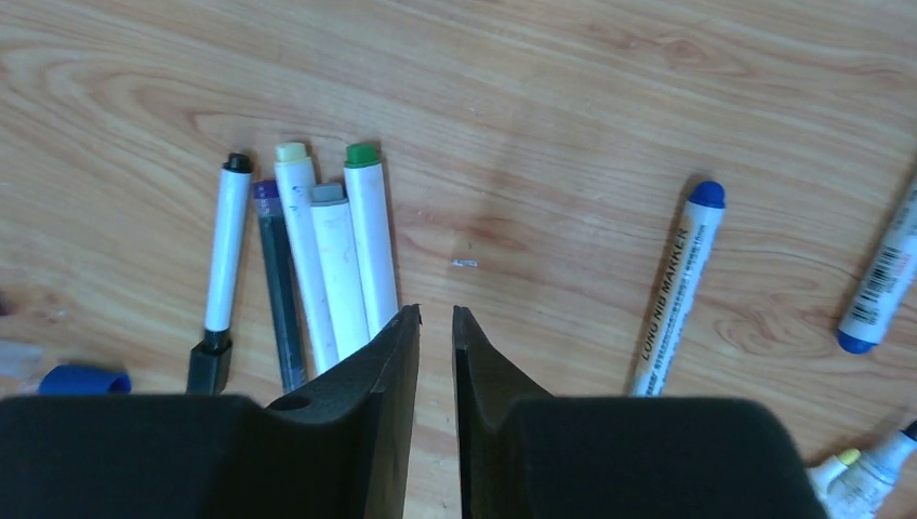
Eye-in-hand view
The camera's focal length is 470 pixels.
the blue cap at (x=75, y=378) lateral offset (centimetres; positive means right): -16.0
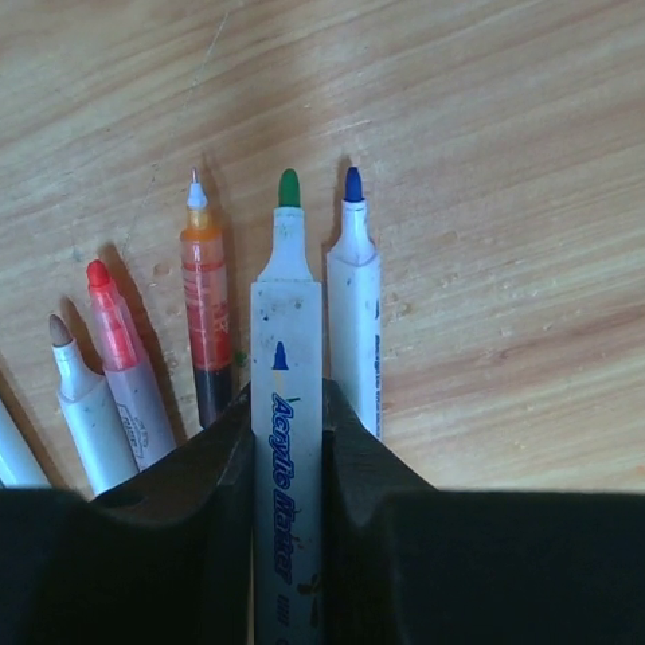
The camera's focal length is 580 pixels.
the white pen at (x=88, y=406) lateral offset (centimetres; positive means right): -5.0
